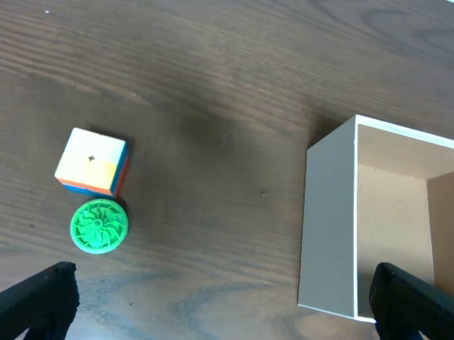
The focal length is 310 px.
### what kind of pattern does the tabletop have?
It has a dark wood grain pattern.

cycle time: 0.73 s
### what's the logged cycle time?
The cycle time is 0.73 s.

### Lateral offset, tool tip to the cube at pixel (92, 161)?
Left 0.116 meters.

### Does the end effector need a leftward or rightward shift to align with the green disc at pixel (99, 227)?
Left.

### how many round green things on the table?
There is one round green thing.

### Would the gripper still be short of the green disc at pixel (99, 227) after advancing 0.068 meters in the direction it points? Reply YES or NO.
YES.

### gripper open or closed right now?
The gripper is open, with its two fingers far apart.

